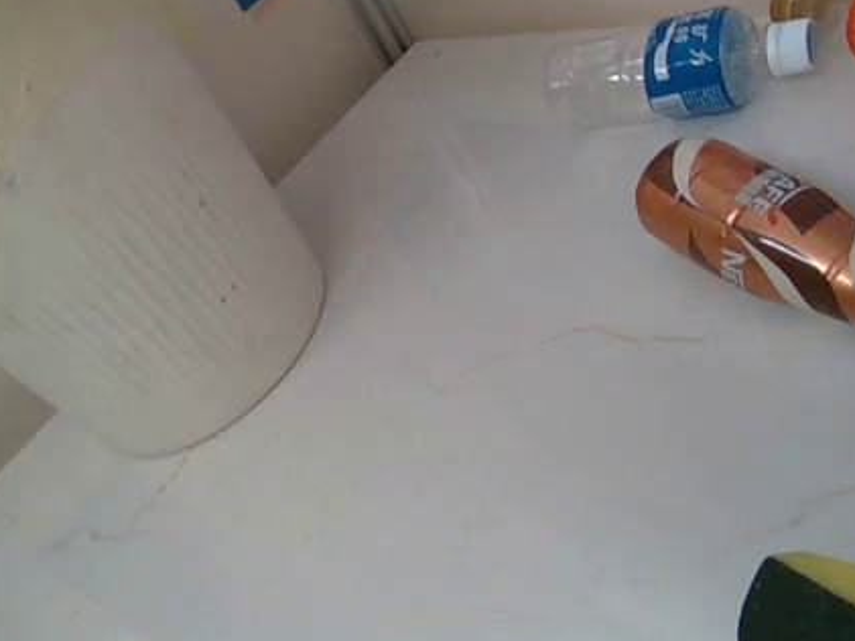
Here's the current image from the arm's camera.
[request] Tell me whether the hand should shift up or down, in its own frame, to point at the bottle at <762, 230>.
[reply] down
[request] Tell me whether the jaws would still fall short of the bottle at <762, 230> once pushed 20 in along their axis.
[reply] nope
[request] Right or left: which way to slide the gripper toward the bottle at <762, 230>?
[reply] right
